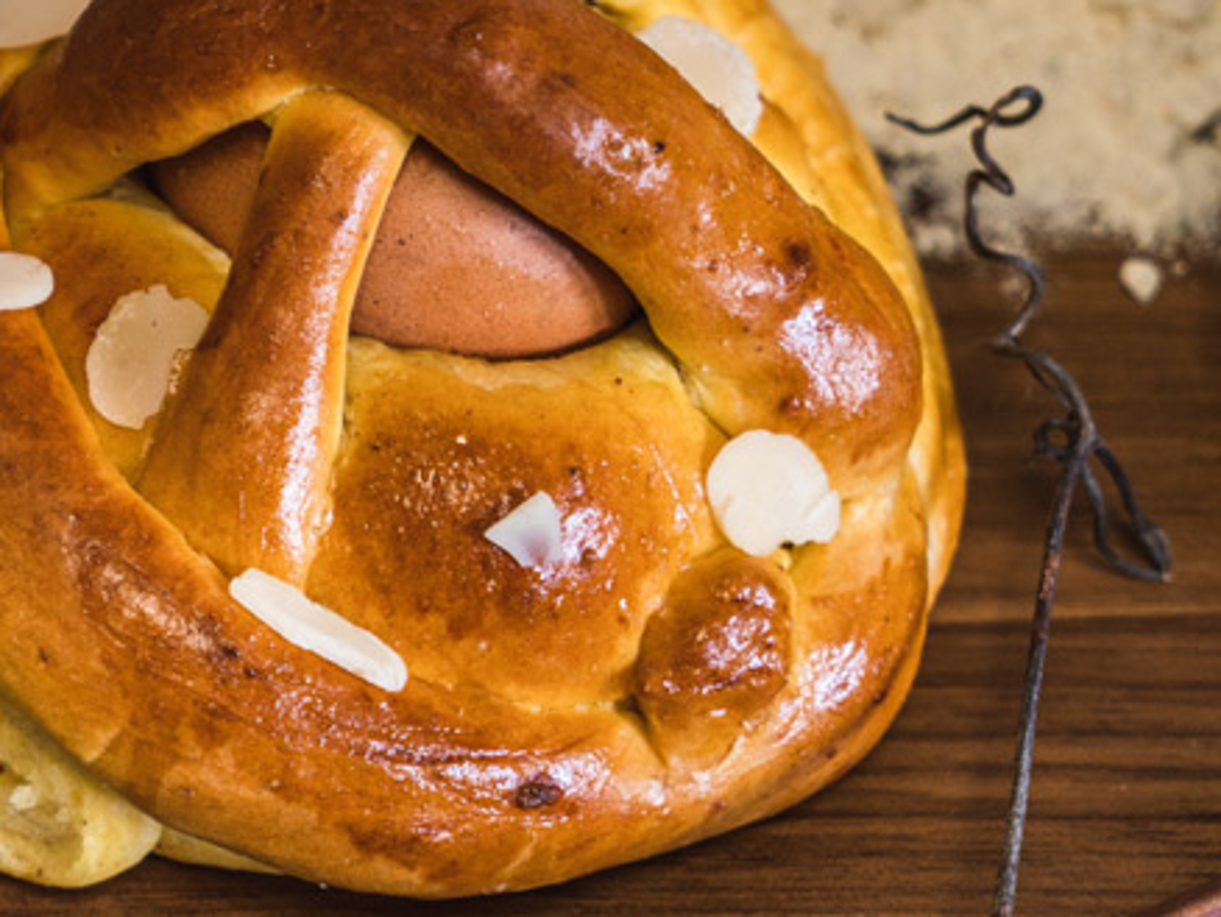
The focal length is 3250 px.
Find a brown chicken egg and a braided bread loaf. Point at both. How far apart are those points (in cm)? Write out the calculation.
Brown chicken egg: pixel (430, 255), depth: about 33.8 cm
Braided bread loaf: pixel (308, 450), depth: about 32.8 cm
Offset in the image plane: about 2.3 cm
Depth offset = 33.8 - 32.8 = 1.0 cm
Total distance = sqrt(offset in the image plane^2 + depth offset^2) = sqrt(2.3^2 + 1.0^2) = 2.5 cm
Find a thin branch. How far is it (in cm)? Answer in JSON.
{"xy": [1071, 480], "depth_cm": 35.5}
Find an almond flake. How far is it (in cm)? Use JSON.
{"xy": [319, 628], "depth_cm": 33.0}
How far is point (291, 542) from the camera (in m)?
0.330
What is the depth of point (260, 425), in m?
0.326
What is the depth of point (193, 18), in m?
0.337
